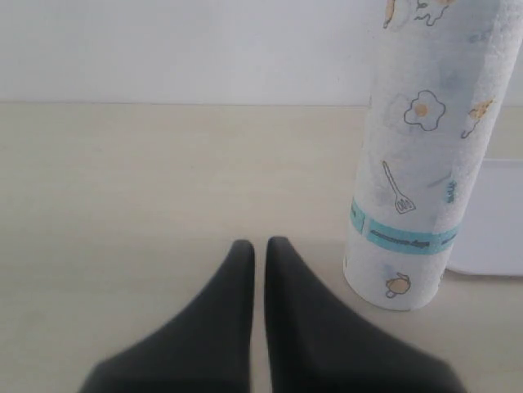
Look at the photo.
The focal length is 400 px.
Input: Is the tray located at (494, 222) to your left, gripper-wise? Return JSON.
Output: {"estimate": false}
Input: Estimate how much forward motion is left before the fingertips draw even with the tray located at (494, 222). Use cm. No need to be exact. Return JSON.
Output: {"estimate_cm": 28}
